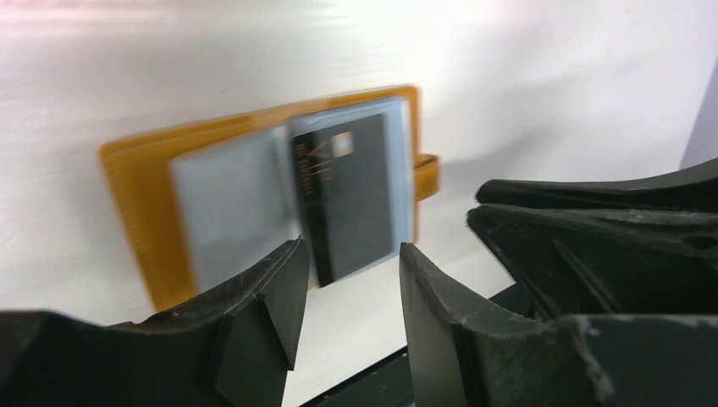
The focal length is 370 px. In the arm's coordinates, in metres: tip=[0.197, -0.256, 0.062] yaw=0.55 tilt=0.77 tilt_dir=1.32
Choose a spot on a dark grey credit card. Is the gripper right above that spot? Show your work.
Dark grey credit card: at (351, 199)
Spot straight below the gripper: (308, 216)
Offset right in the picture ≈ 0.026 m
Offset up in the picture ≈ 0.002 m
Picture right, in the arm's axes = (cos(yaw), sin(yaw)) = (cos(0.55), sin(0.55)) = (0.853, 0.523)
Picture up, in the arm's axes = (-sin(yaw), cos(yaw)) = (-0.523, 0.853)
Move = offset right · picture right + offset up · picture up = 0.026 · (0.853, 0.523) + 0.002 · (-0.523, 0.853) = (0.021, 0.015) m
Target = tip + move = (0.197, -0.256) + (0.021, 0.015) = (0.218, -0.241) m
Length of the move = √(0.021² + 0.015²) = 0.026 m
Lined up (within 0.02 m)? 0.026 ≥ 0.02, so no
